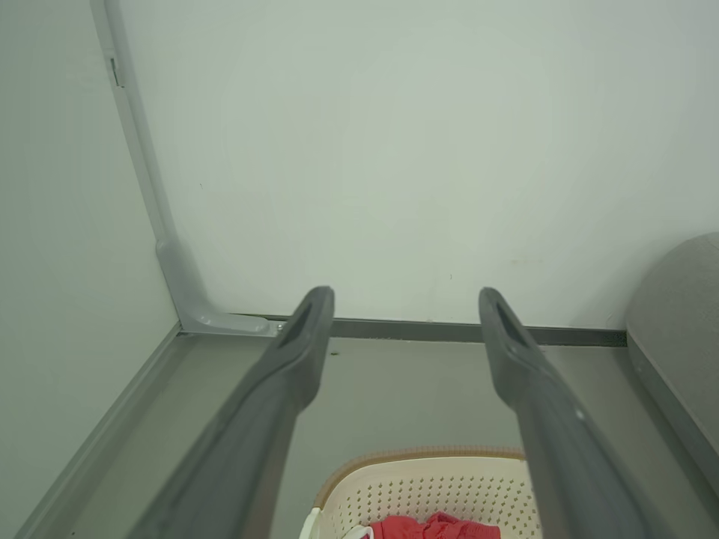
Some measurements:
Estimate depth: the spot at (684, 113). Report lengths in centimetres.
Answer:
The camera is 49.8 centimetres from the spot at (684, 113).
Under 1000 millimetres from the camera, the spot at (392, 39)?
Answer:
yes
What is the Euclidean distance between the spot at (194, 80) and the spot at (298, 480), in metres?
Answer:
Estimated: 0.612 metres.
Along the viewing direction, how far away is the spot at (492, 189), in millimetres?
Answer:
Approximately 600 millimetres.
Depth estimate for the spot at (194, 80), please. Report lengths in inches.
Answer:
The depth is 22.0 inches.
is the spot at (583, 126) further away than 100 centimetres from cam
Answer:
no
